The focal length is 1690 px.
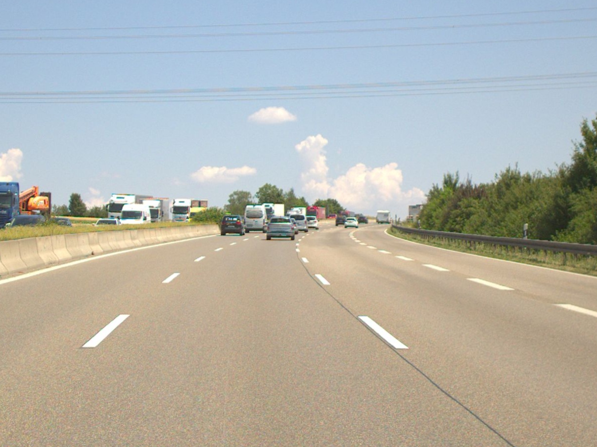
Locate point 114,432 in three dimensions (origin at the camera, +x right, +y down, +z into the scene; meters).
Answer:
(-1.31, 1.48, 12.01)

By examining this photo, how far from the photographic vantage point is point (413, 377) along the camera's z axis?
16.5 meters

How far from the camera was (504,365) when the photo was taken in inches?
711

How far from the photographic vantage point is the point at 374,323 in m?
24.7

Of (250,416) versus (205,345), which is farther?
(205,345)

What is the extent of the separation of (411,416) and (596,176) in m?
63.9

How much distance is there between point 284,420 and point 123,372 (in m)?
3.99

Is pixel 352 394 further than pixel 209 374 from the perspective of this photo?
No

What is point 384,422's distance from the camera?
12831mm

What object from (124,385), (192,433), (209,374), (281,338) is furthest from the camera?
(281,338)

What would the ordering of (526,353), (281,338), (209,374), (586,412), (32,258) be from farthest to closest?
(32,258), (281,338), (526,353), (209,374), (586,412)

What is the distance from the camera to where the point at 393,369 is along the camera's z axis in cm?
1738

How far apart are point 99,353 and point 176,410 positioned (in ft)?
17.8

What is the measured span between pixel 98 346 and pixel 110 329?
123 inches

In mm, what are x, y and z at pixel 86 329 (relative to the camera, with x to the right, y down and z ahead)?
(-2811, 1402, 22425)

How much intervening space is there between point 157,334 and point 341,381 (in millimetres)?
6083

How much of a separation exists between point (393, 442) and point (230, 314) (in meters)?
14.8

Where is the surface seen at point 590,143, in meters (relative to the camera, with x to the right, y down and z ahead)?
(13.15, -3.55, 76.79)

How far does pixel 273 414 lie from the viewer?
13371mm

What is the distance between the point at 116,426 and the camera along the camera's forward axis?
12403mm

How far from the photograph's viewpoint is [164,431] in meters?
12.1

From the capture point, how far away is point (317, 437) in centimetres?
1196

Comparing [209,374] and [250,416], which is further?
[209,374]
